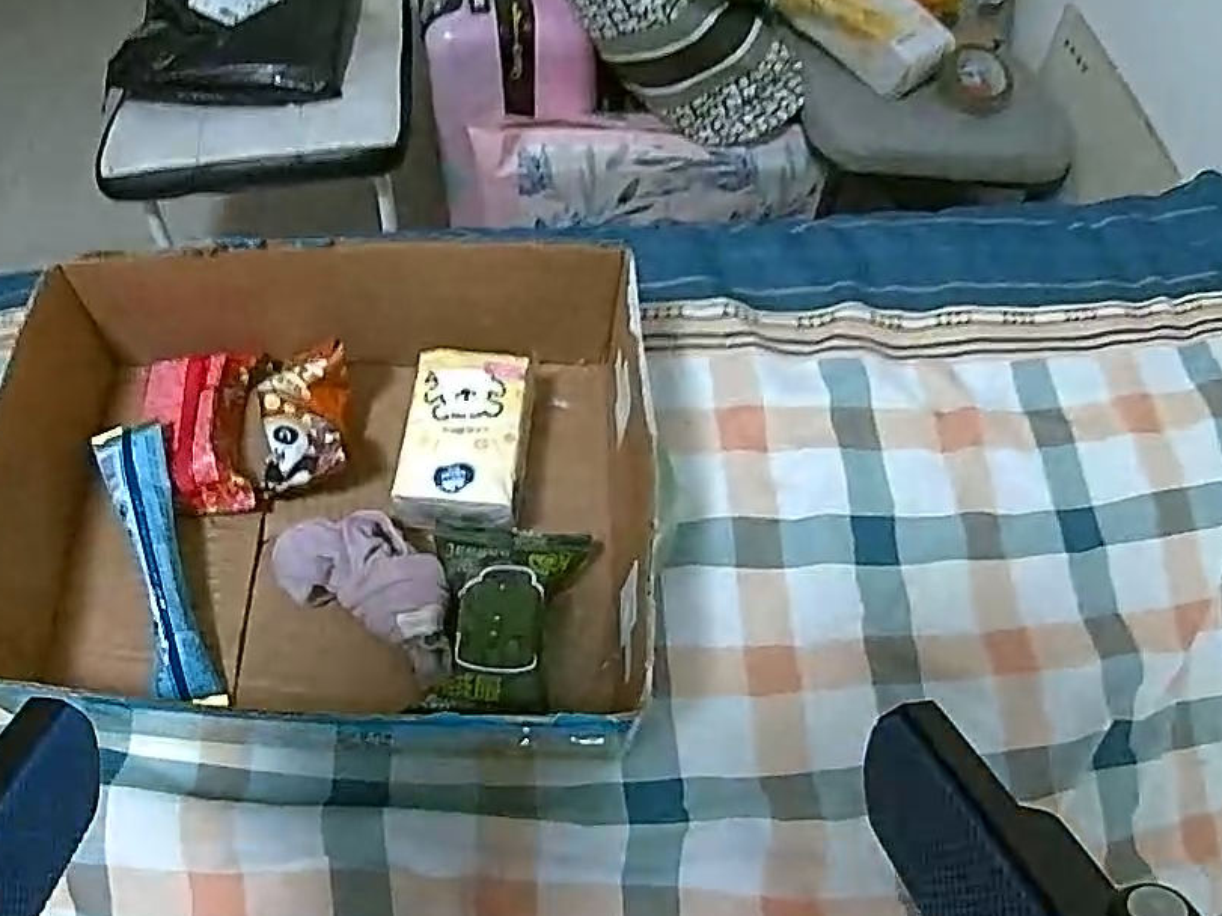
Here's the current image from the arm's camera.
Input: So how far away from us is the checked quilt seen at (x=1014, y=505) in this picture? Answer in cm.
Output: 51.4 cm.
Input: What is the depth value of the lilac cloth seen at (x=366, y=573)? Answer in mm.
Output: 474 mm.
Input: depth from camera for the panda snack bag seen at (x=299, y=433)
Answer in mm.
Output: 526 mm.
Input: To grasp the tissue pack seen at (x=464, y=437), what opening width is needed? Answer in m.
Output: 0.068 m.
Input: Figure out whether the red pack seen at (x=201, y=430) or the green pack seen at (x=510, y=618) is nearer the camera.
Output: The green pack.
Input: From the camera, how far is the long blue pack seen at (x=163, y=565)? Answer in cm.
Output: 48.8 cm.
